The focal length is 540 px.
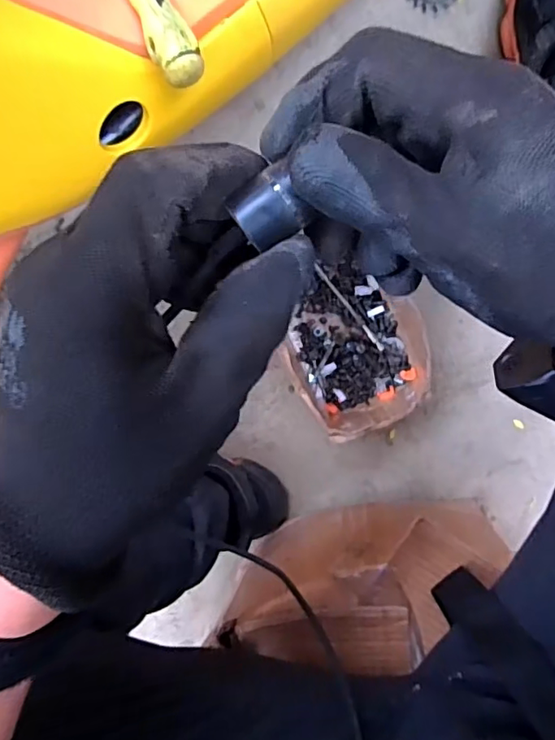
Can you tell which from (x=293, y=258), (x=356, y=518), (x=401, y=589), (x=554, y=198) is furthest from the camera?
(x=356, y=518)

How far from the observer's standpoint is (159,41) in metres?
0.320

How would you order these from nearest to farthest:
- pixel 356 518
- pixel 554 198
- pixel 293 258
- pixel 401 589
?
pixel 554 198, pixel 293 258, pixel 401 589, pixel 356 518

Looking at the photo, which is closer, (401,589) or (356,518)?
(401,589)

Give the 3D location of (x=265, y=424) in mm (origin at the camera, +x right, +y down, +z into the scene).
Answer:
(-15, 64, 674)

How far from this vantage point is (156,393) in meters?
0.155

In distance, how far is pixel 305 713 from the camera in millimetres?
358

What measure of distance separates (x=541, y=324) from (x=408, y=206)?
52 millimetres

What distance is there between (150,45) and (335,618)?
46.8 centimetres

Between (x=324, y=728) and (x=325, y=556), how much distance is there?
8.16 inches

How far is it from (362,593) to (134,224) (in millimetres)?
431

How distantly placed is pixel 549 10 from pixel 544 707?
601 mm

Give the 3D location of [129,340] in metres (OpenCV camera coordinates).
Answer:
(-0.041, -0.009, 0.149)

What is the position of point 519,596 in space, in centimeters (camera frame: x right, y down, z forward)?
(16.4, 15.1, 37.8)

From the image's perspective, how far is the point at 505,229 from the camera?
0.142 metres

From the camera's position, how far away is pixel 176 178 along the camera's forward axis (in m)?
0.151

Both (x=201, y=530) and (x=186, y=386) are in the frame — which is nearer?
(x=186, y=386)

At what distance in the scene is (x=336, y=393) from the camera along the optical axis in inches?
25.62

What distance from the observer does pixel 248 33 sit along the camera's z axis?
14.61 inches

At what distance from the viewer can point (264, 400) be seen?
672 mm

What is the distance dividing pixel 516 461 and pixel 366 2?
57.5cm

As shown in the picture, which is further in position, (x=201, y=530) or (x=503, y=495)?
(x=503, y=495)

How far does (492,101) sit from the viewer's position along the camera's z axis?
0.457 feet
